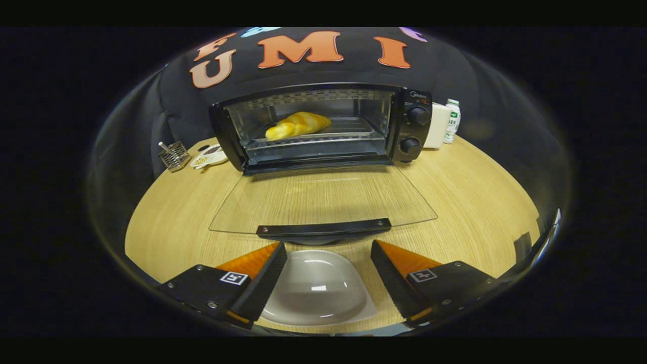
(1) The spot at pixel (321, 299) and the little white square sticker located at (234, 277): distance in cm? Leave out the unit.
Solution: 9.8
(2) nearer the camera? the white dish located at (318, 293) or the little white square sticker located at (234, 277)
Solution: little white square sticker
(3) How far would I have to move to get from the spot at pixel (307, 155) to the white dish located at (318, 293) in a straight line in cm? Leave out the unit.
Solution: 25.9
